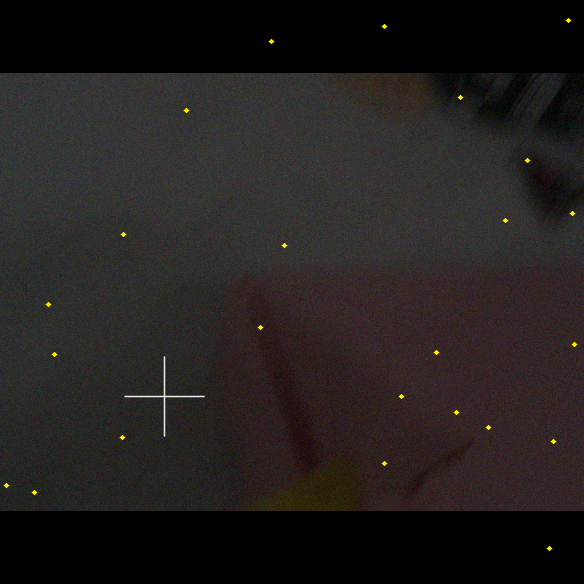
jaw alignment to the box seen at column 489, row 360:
Right 1 in; up 1 in.
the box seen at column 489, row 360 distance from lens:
4 in.
